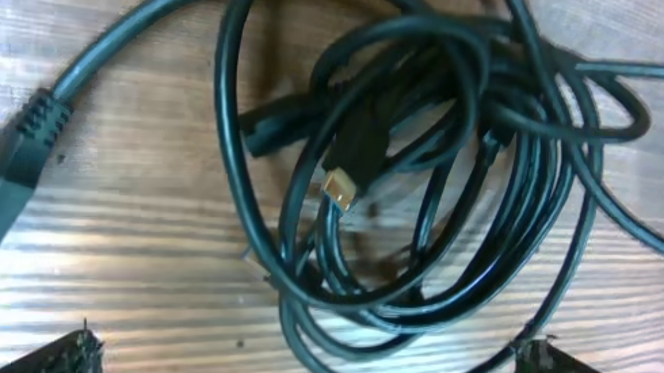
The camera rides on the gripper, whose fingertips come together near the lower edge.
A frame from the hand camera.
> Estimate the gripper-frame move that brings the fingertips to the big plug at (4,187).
The hand-frame displacement from the fingertips to the big plug at (4,187) is 2.9 inches to the left, 1.2 inches up and 0.9 inches forward.
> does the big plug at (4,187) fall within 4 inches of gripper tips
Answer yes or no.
Yes
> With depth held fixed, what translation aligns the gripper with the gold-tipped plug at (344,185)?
0.3 inches to the right and 1.0 inches up should do it.
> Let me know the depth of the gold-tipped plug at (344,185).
Looks like 4.4 inches.
